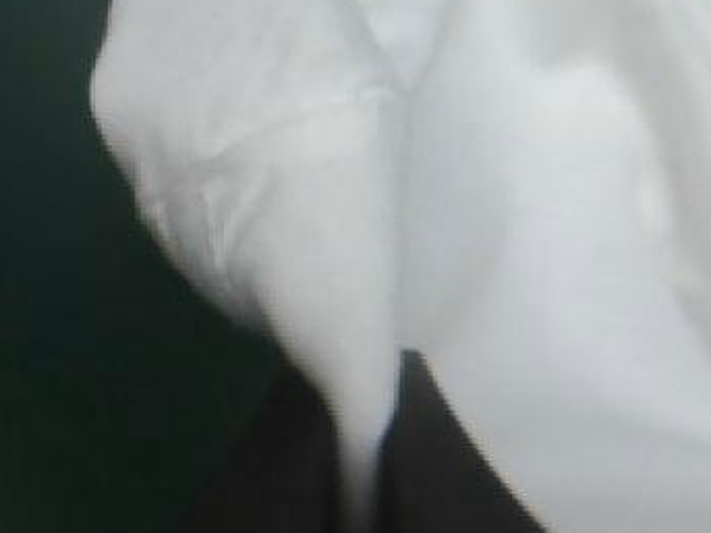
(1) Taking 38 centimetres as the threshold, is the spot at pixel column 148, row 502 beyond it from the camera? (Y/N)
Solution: N
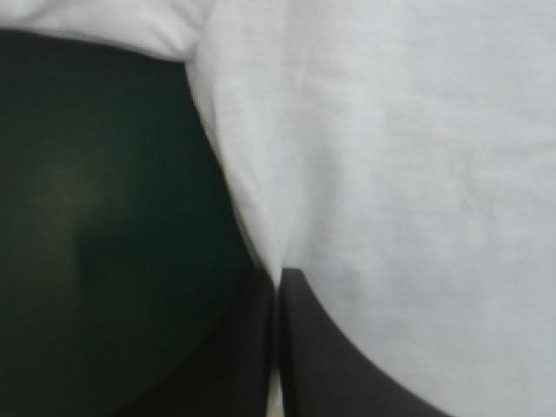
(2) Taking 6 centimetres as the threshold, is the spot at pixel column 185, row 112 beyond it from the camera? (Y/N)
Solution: Y
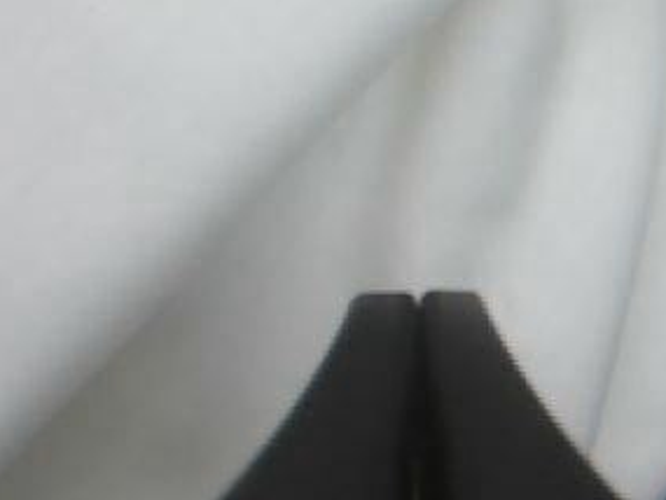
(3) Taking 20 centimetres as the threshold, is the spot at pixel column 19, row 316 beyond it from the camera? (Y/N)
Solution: N
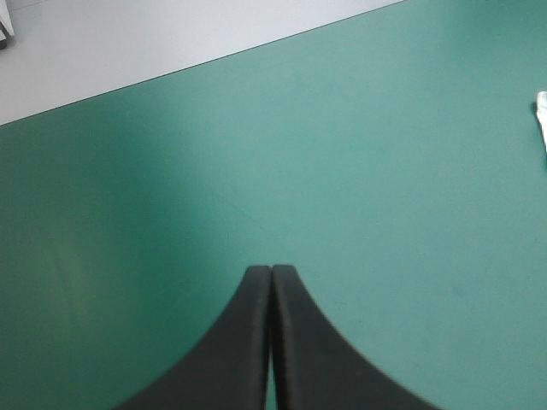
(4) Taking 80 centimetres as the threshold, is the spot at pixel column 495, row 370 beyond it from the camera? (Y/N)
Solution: N
